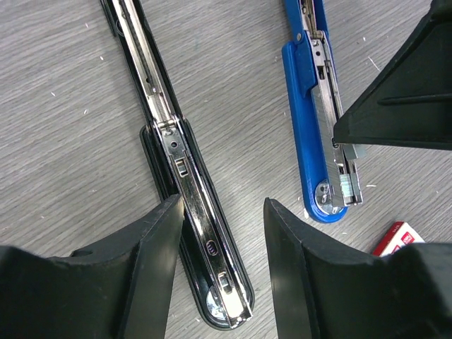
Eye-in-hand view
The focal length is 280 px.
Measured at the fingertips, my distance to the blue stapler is 9.9 centimeters.
